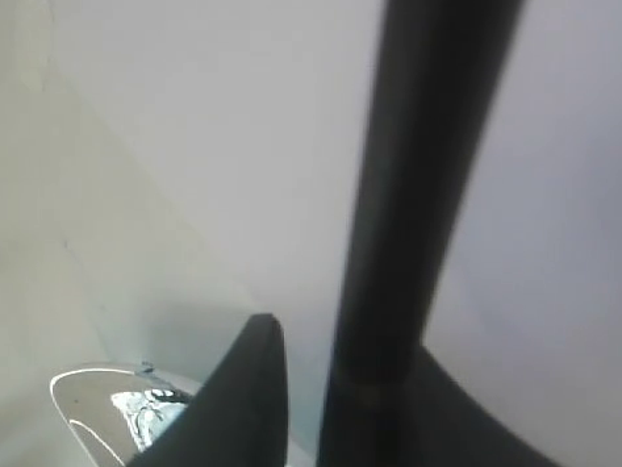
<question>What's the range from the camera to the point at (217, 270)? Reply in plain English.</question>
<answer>I'd estimate 0.204 m.</answer>
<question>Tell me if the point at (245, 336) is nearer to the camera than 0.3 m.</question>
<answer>yes</answer>
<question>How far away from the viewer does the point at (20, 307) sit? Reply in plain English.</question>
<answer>About 0.414 m from the camera.</answer>
